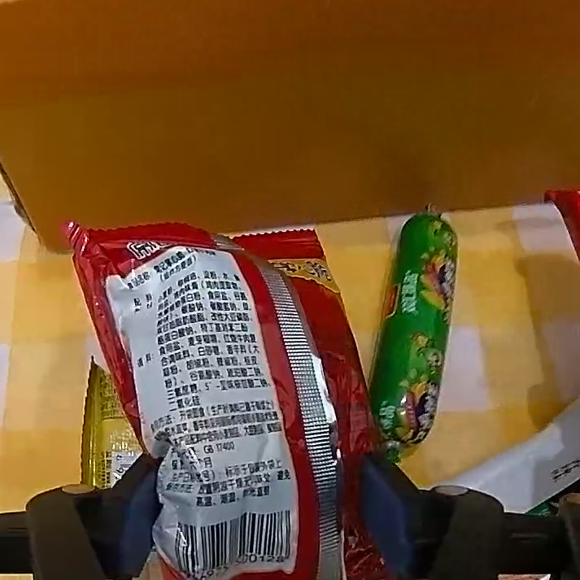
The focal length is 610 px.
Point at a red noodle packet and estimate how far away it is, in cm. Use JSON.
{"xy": [228, 351], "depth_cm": 14.0}
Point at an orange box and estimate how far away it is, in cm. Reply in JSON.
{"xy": [256, 94], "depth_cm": 15.9}
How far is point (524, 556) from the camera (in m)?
0.09
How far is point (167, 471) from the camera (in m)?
0.13
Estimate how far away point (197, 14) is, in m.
0.13
